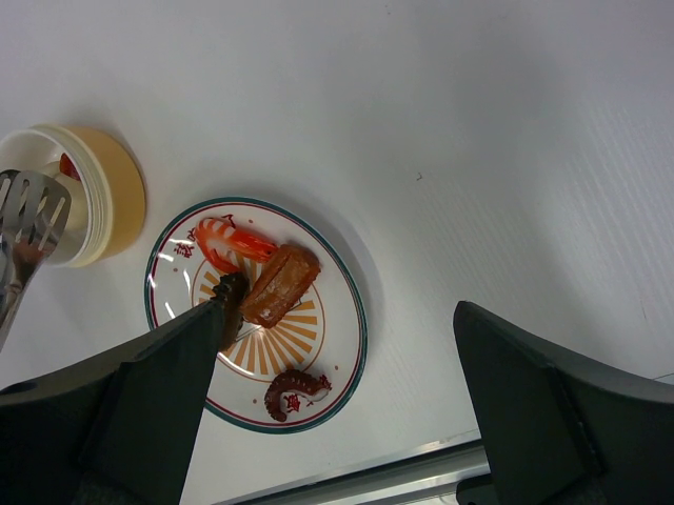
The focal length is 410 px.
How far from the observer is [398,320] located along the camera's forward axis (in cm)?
31.2

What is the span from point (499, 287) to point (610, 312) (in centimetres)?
6.9

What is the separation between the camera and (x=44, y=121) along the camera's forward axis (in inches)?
14.88

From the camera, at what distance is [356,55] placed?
0.28 meters

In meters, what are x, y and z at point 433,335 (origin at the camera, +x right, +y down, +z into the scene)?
(0.068, 0.058, 0.306)

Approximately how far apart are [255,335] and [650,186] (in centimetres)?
29.8

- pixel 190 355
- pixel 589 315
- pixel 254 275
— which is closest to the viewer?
pixel 190 355

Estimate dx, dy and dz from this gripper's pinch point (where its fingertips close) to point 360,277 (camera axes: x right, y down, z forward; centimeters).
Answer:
(1.6, -0.4, 16.4)

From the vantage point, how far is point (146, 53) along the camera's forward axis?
327mm

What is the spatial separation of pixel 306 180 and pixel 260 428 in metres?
0.21

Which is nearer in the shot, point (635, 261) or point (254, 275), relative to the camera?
point (635, 261)

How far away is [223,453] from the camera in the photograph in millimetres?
406

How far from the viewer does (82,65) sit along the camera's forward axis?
1.149 ft

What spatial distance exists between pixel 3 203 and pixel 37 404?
314 millimetres

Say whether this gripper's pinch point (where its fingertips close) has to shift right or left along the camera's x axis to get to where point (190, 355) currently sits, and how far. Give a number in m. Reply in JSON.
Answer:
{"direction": "left", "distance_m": 0.042}

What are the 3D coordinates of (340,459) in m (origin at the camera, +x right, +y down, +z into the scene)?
(0.000, 0.178, 0.361)

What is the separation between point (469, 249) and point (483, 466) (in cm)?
17.1

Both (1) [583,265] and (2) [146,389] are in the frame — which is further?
(1) [583,265]

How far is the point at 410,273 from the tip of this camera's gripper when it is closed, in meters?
0.16

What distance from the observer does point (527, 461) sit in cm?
9.3

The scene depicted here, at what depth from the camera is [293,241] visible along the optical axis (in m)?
0.31

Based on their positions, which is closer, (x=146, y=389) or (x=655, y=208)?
(x=146, y=389)

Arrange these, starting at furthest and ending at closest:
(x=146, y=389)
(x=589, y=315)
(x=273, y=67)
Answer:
(x=273, y=67)
(x=589, y=315)
(x=146, y=389)

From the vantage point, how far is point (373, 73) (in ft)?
0.90

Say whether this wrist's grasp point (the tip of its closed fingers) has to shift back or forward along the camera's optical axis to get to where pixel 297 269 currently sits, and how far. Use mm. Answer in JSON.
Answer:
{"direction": "forward", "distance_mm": 153}

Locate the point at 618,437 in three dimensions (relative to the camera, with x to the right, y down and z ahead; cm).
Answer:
(4.2, 2.8, 6.2)

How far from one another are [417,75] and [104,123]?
272 millimetres
